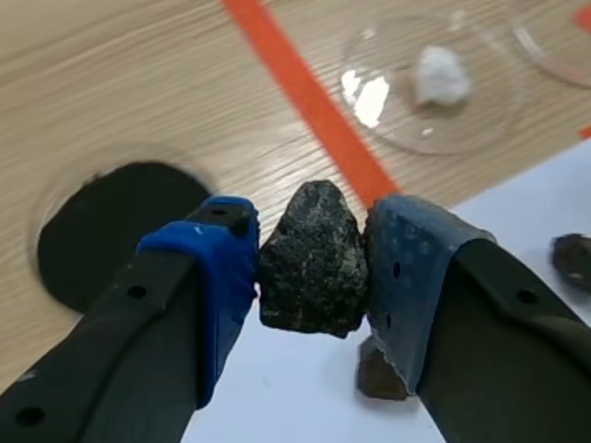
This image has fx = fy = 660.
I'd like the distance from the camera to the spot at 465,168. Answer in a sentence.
The spot at 465,168 sits 12.5 in from the camera.

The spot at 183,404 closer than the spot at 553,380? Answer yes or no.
no

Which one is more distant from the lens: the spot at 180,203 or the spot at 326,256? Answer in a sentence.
For the spot at 180,203 versus the spot at 326,256, the deeper object is the spot at 180,203.

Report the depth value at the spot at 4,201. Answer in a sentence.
Judging by eye, the spot at 4,201 is 11.7 in from the camera.

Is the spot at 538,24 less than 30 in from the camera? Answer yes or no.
yes

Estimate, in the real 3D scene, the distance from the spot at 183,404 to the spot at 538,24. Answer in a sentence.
The direct distance between the spot at 183,404 and the spot at 538,24 works out to 12.9 in.

